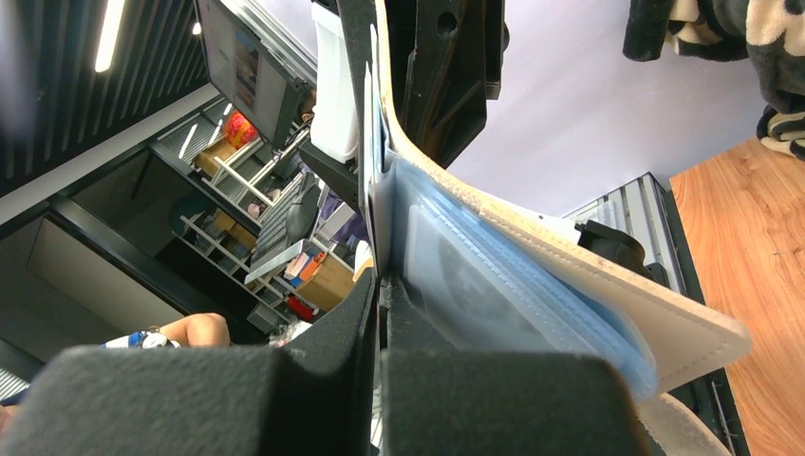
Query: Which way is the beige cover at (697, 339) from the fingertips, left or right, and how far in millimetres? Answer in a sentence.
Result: For the fingers to line up with the beige cover at (697, 339), the hand should shift 71mm right.
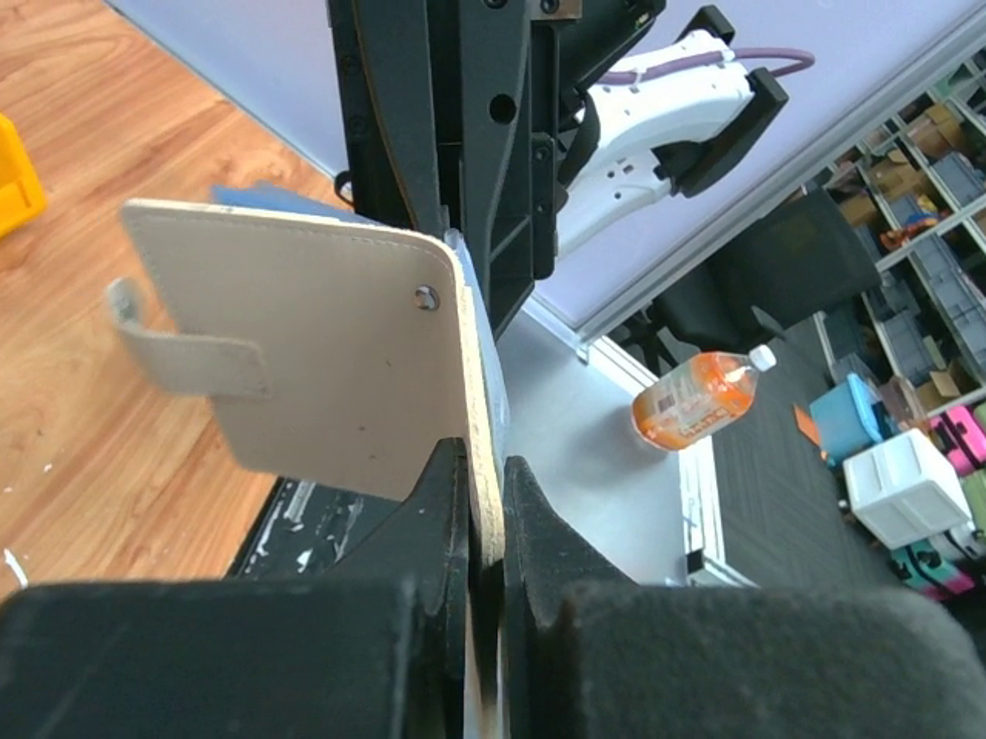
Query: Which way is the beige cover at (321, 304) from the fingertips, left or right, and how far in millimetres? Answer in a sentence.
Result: For the fingers to line up with the beige cover, the hand should shift 43mm left.
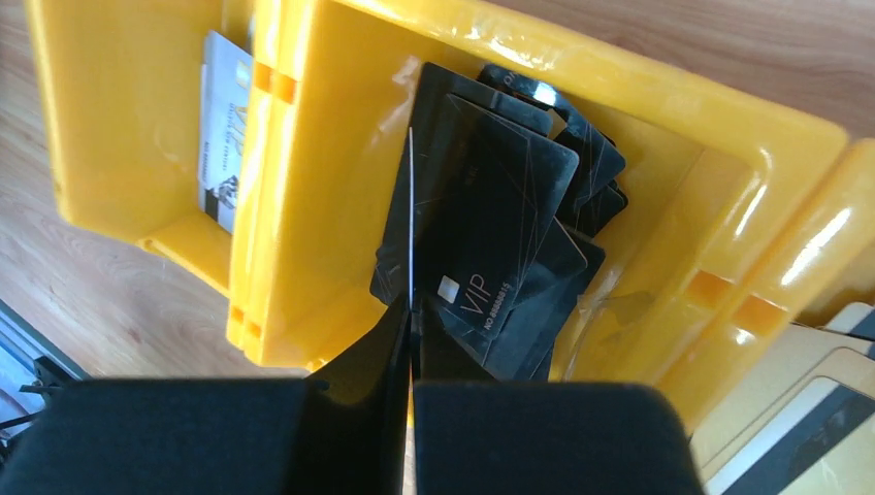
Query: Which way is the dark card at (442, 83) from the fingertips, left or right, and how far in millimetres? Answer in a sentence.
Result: For the fingers to line up with the dark card at (442, 83), the hand should shift 9mm right.
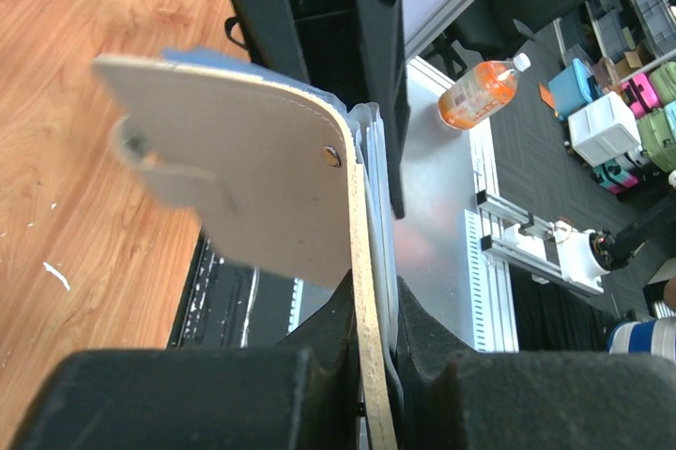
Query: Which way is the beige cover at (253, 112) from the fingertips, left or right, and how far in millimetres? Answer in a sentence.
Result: For the fingers to line up with the beige cover at (253, 112), the hand should shift 34mm left.
